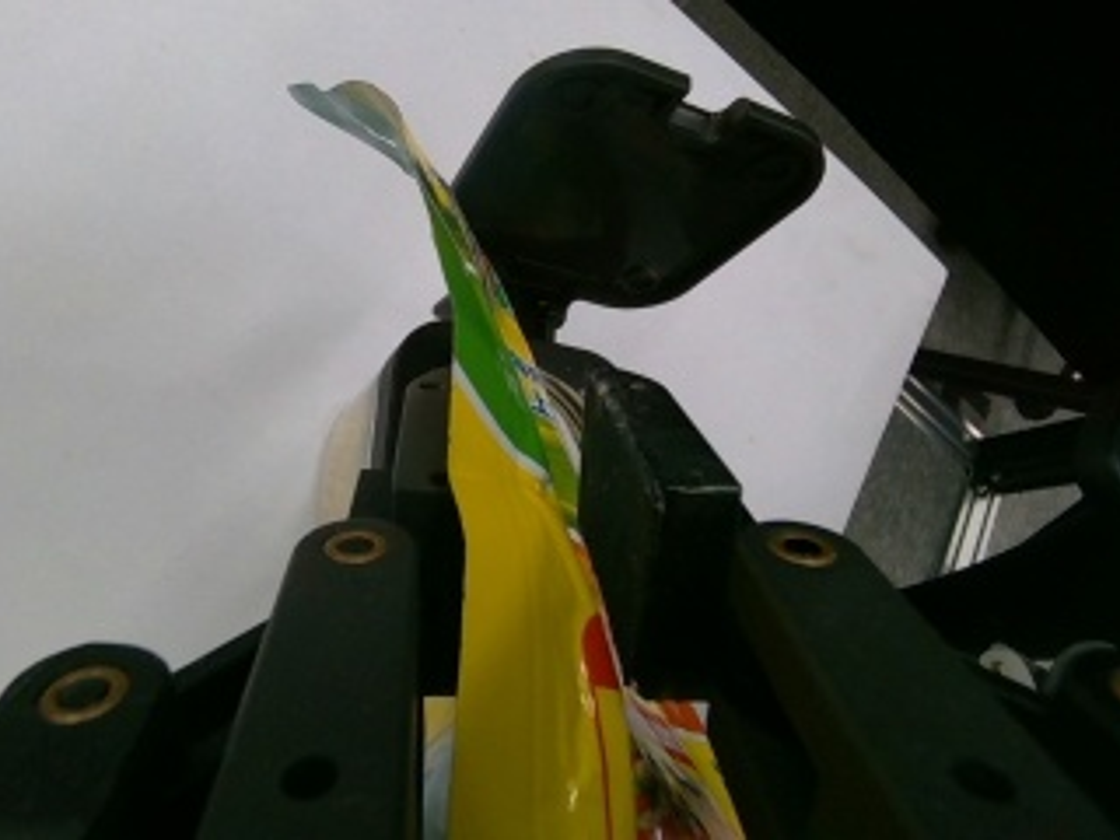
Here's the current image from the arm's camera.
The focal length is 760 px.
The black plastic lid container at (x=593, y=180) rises sixteen centimetres from the work surface.
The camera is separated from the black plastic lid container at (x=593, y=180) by seventeen centimetres.
